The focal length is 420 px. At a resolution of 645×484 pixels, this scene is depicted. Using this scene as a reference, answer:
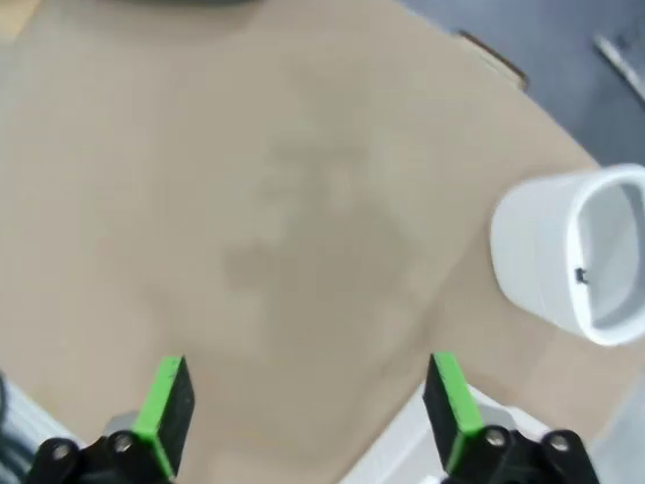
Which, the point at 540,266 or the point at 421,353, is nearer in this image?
the point at 540,266

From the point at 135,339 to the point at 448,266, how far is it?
0.318m

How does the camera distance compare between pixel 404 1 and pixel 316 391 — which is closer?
pixel 316 391

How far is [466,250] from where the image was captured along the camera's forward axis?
0.389 metres

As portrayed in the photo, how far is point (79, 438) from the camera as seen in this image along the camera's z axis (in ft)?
1.278

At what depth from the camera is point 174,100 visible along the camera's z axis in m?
0.366

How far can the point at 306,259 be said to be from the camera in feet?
1.257

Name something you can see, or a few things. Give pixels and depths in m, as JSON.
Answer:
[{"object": "white bin", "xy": [575, 255], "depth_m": 0.261}]

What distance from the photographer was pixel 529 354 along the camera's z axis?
0.401m

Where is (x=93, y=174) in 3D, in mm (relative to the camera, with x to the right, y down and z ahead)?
(-226, -68, 368)

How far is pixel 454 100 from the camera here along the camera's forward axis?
377 millimetres

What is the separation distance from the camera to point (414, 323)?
1.286 ft

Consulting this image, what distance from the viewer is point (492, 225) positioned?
0.377 meters

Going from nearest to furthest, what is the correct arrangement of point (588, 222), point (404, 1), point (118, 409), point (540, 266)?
1. point (540, 266)
2. point (588, 222)
3. point (118, 409)
4. point (404, 1)

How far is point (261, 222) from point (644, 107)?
5.706ft

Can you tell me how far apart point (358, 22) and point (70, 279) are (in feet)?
1.270

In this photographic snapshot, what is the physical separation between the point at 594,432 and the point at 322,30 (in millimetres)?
567

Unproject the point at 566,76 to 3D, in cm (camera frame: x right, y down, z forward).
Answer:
(89.2, -60.6, 126.4)
